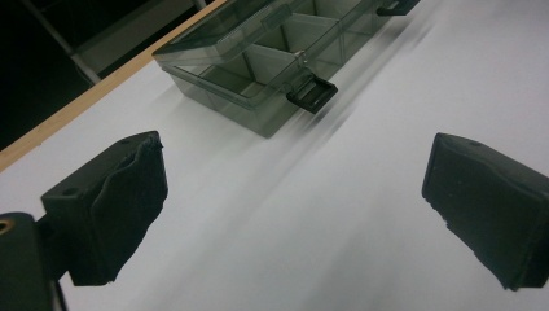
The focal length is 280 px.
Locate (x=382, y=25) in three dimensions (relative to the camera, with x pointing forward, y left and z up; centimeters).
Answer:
(26.0, -10.2, 12.1)

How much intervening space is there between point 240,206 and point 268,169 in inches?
1.27

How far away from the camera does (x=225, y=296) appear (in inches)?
5.74

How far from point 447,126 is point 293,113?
4.08 inches

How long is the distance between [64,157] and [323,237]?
266 millimetres

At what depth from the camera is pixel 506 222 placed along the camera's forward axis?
6.7 cm

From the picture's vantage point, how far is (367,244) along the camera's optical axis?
0.143 meters

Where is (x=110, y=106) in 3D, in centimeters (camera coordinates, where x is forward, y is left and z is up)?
(31.1, 18.1, 5.4)

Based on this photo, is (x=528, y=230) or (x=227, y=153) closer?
(x=528, y=230)

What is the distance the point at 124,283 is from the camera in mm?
167

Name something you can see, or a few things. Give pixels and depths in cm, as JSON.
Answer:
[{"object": "box", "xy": [266, 58], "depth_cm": 22.2}]

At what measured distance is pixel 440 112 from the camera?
0.597ft

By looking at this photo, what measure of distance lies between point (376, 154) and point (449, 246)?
0.212 feet

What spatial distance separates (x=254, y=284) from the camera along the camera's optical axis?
0.146m

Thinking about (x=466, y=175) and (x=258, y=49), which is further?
(x=258, y=49)

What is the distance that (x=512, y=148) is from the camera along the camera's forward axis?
153 millimetres

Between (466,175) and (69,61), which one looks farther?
(69,61)

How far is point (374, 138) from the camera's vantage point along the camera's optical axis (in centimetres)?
18.4
